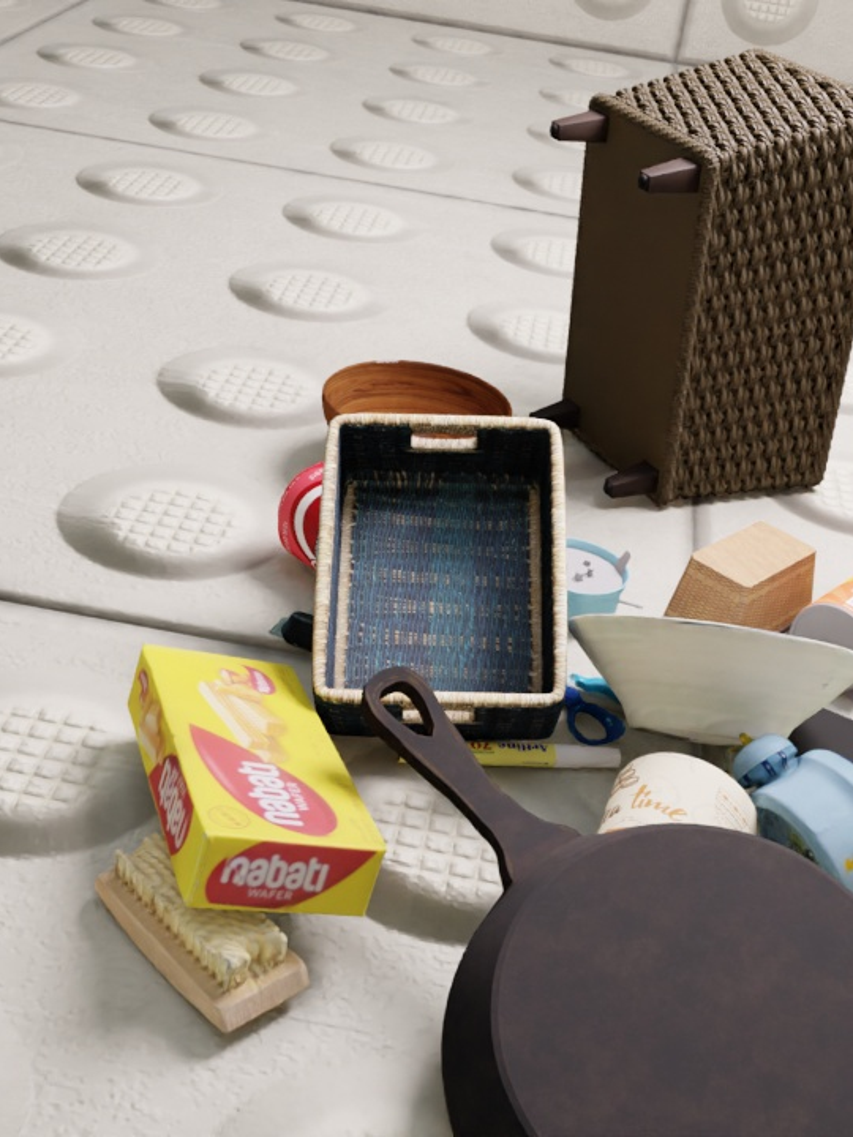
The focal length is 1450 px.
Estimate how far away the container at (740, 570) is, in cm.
100.4
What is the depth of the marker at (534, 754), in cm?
85.5
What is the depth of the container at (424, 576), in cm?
86.9
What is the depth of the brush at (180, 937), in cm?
69.6
